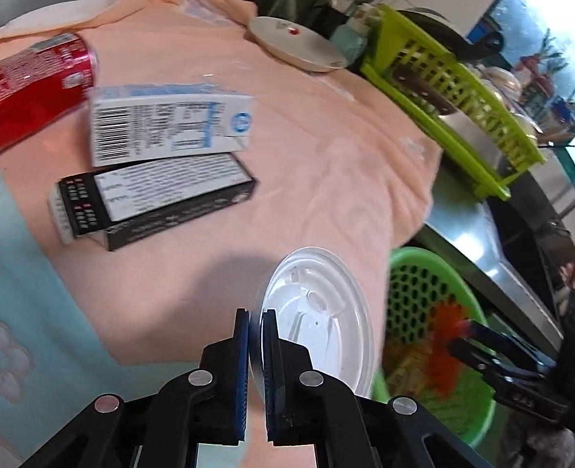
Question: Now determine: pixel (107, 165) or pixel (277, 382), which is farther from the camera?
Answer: Pixel (107, 165)

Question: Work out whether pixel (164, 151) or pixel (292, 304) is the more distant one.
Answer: Pixel (164, 151)

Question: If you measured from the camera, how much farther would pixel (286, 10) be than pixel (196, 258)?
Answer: 13 inches

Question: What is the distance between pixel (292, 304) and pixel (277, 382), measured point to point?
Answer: 3 inches

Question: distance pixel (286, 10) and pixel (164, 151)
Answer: 21 inches

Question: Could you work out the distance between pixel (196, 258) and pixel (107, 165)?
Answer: 3 inches

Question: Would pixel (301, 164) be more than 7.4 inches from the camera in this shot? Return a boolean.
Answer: True

